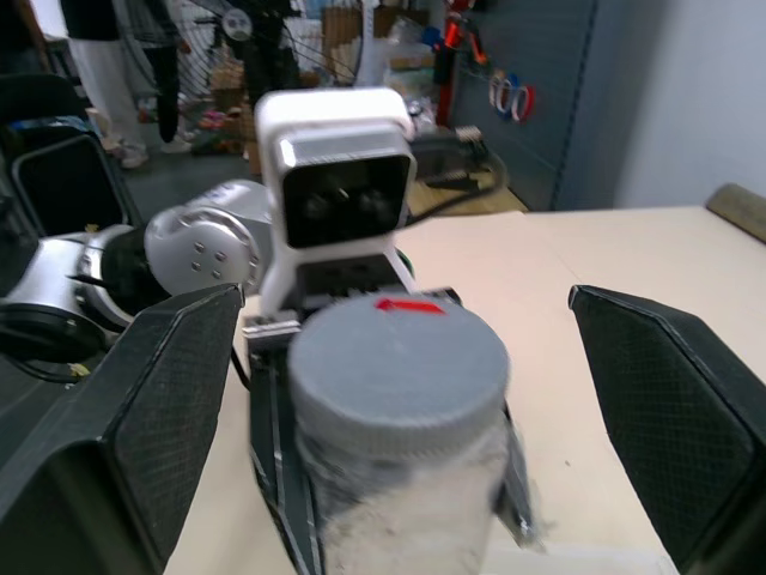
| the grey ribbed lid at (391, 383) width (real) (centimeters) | 4.3 |
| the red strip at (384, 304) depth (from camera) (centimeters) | 10.9 |
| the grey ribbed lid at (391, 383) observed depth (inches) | 3.4 |
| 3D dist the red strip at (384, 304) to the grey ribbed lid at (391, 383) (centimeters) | 2.6 |
